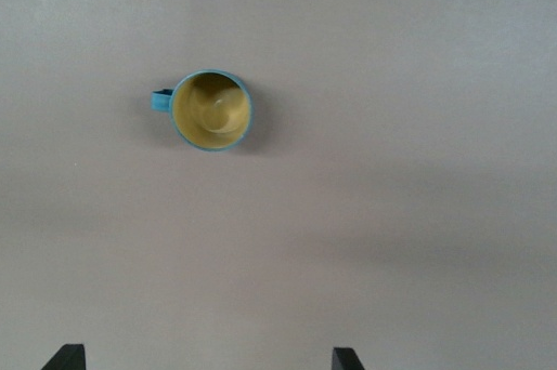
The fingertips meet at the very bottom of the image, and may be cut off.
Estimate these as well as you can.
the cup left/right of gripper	left
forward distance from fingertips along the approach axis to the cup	36.5cm
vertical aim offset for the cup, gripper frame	up: 13.9cm
